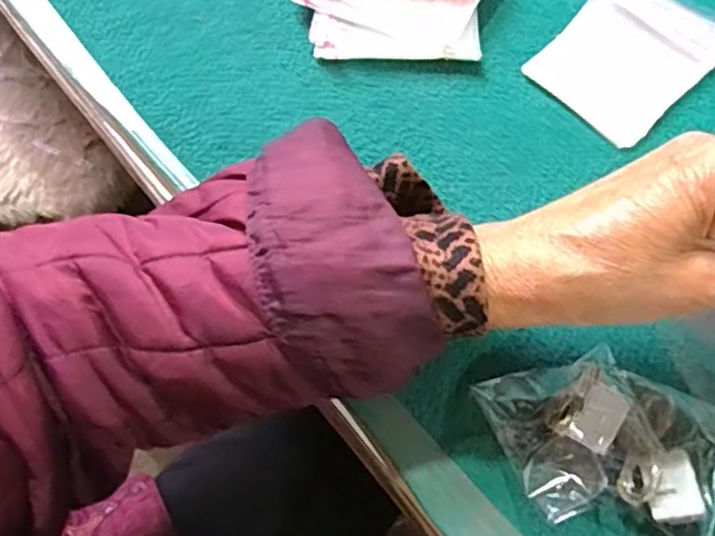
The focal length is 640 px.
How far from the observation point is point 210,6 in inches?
15.00

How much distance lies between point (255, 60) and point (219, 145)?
6.0 cm

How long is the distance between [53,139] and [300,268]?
1.414 feet

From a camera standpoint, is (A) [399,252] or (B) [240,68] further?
(B) [240,68]

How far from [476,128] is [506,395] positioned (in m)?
0.148

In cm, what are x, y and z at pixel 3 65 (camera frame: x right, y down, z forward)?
(-33.7, -19.3, 59.5)

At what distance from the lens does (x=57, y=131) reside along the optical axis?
0.569m

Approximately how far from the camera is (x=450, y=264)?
237 millimetres

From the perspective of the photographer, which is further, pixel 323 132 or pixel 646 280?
pixel 323 132

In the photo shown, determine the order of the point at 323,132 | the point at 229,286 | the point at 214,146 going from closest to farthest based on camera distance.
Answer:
the point at 229,286, the point at 323,132, the point at 214,146

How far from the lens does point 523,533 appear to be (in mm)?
272

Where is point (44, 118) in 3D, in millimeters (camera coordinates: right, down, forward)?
(-286, -137, 573)

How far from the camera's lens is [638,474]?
26.9 cm

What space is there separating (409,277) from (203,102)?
0.187m

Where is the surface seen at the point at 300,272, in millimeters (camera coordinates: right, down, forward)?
(-21, 1, 234)

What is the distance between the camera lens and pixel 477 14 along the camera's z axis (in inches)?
14.65

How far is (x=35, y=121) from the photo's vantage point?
56.9 centimetres

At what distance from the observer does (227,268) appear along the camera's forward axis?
245 mm

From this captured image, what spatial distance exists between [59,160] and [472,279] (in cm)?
44.8

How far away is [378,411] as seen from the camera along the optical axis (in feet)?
0.931

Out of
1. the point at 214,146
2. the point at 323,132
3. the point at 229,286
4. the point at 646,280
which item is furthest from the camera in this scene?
the point at 214,146

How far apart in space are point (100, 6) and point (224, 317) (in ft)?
0.800

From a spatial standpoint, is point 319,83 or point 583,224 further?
point 319,83
